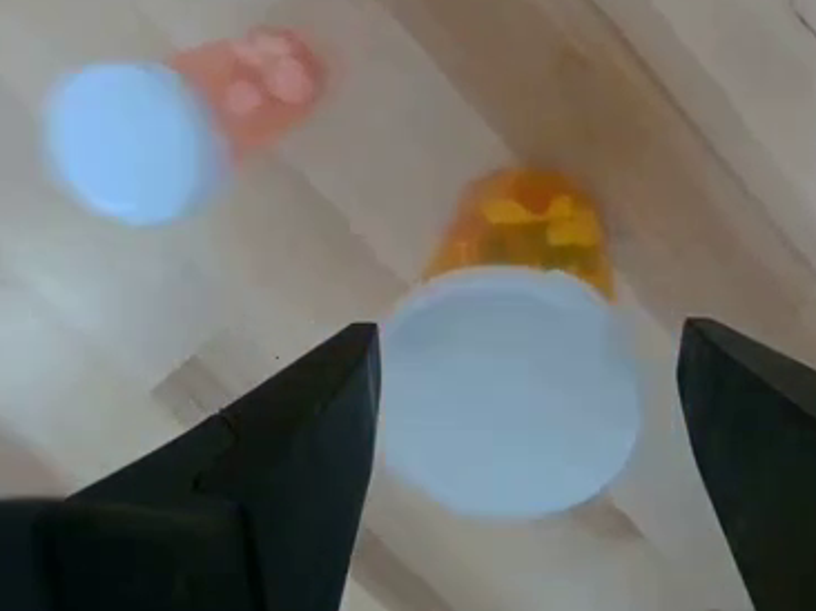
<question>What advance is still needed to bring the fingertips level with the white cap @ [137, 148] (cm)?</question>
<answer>1.2</answer>
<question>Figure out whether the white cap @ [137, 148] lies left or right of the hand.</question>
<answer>left</answer>
